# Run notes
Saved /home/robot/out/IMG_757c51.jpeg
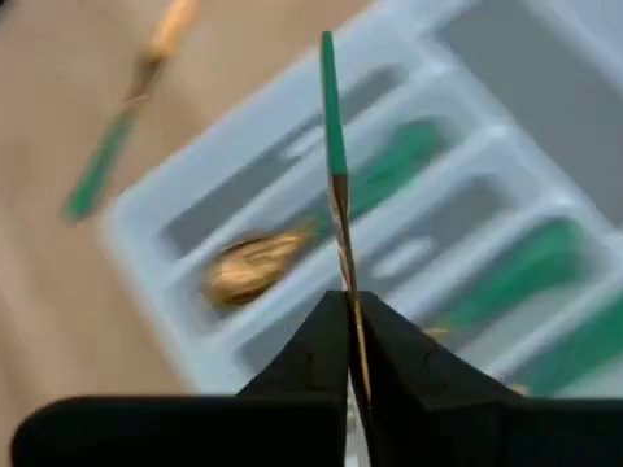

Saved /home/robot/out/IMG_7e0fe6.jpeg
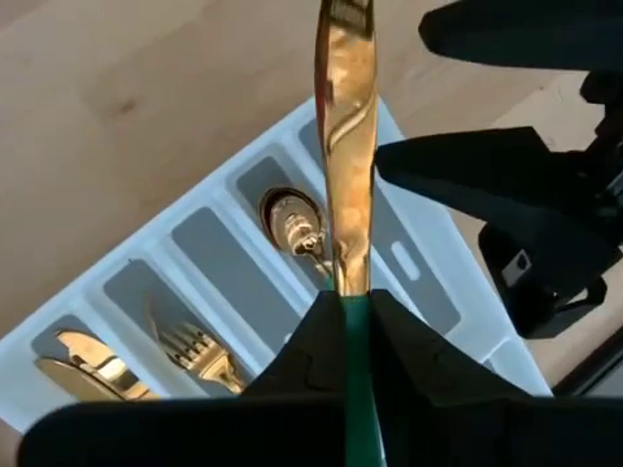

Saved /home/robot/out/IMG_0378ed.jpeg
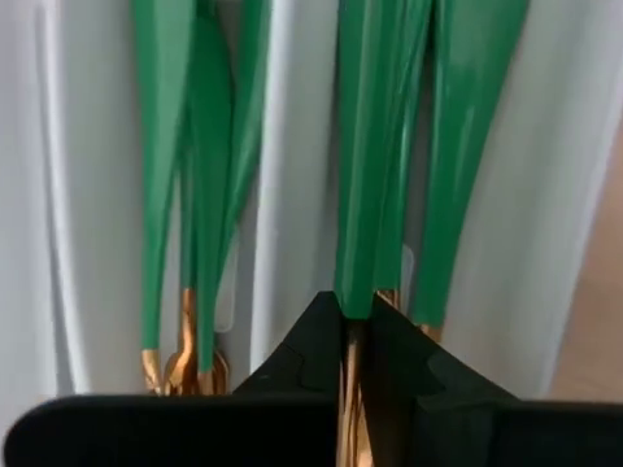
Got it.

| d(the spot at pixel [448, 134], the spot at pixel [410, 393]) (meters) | 0.071 |
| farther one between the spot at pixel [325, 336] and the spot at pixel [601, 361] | spot at pixel [601, 361] |
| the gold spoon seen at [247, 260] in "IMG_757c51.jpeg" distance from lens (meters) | 0.300 |
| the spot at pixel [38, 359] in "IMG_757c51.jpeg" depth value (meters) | 0.335 |
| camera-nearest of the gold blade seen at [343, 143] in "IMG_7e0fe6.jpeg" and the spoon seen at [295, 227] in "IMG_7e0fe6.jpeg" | gold blade |
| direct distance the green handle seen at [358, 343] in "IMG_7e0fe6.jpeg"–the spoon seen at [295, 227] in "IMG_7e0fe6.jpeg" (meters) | 0.221 |
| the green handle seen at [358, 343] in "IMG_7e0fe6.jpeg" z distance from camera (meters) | 0.086 |
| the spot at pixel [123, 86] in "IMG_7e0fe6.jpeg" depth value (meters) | 0.273 |
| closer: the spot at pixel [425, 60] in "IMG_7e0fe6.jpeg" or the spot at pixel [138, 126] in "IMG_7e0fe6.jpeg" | spot at pixel [138, 126] in "IMG_7e0fe6.jpeg" |
